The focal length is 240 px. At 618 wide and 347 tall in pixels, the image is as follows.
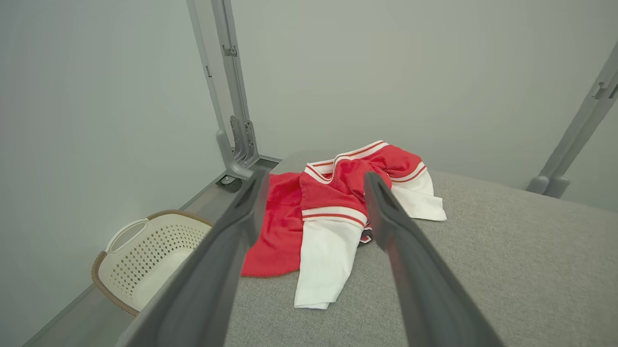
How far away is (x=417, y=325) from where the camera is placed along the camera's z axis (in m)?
0.059

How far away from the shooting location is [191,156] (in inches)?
28.69

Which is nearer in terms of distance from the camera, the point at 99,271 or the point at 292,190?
the point at 292,190

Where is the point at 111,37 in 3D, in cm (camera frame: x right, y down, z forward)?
(-40.7, -26.4, 46.8)

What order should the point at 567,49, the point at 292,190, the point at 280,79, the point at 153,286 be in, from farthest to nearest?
the point at 280,79, the point at 153,286, the point at 567,49, the point at 292,190

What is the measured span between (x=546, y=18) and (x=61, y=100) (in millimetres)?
969

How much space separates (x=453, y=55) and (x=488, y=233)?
444 mm

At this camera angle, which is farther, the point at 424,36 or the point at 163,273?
the point at 163,273

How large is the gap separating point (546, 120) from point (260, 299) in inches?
28.81

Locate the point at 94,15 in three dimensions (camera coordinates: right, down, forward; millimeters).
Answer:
(-414, -291, 430)

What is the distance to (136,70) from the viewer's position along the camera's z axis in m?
0.528

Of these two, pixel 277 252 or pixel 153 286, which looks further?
pixel 153 286

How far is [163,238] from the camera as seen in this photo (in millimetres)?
642

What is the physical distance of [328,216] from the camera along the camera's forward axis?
29.5cm

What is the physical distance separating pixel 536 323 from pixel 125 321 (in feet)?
2.400

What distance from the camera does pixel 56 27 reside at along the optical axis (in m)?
0.384

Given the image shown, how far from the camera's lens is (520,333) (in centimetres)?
20.9

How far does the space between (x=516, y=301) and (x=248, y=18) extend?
84.3cm

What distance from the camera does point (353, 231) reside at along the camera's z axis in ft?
0.889

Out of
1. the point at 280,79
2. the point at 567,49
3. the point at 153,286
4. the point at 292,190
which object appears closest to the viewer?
the point at 292,190

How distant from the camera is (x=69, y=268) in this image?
0.484 m

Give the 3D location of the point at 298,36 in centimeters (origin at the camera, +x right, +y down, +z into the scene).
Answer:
(-2.8, -36.8, 66.8)

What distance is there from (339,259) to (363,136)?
1.797 ft
